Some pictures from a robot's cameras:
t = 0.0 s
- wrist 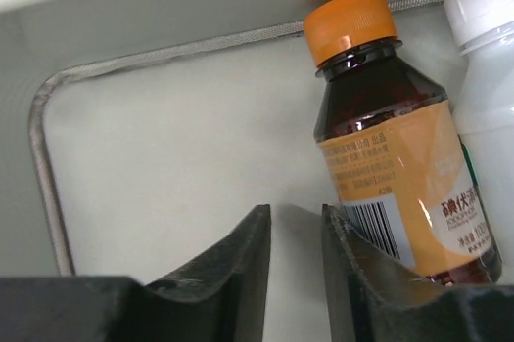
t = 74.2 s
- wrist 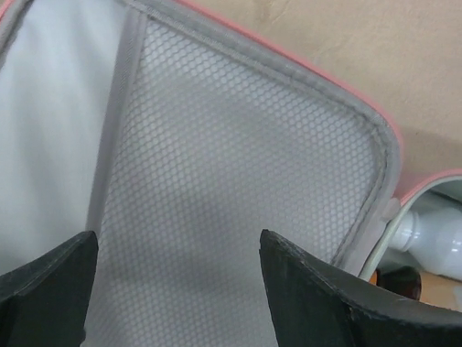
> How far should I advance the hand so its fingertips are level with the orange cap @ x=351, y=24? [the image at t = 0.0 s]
2.6 centimeters.
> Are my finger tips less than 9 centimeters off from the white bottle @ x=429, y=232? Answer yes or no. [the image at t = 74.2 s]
No.
